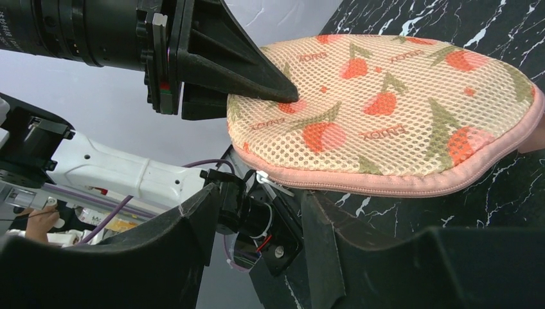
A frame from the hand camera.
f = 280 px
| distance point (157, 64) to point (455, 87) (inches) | 6.6 |
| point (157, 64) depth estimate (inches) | 6.5 |
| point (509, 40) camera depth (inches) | 12.7 |
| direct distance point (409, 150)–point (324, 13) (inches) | 25.8 |
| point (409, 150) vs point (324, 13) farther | point (324, 13) |
